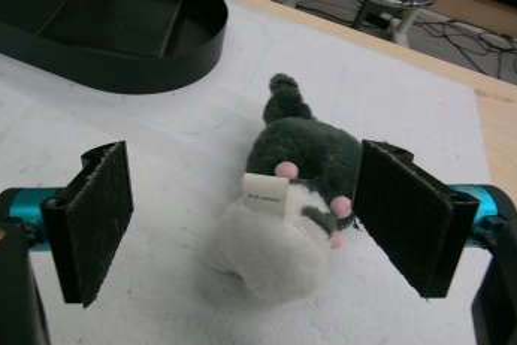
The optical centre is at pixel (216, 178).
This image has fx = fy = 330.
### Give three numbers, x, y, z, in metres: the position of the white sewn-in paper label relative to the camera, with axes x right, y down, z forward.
(0.019, 0.003, 0.127)

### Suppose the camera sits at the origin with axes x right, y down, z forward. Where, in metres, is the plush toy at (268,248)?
(0.020, 0.027, 0.128)

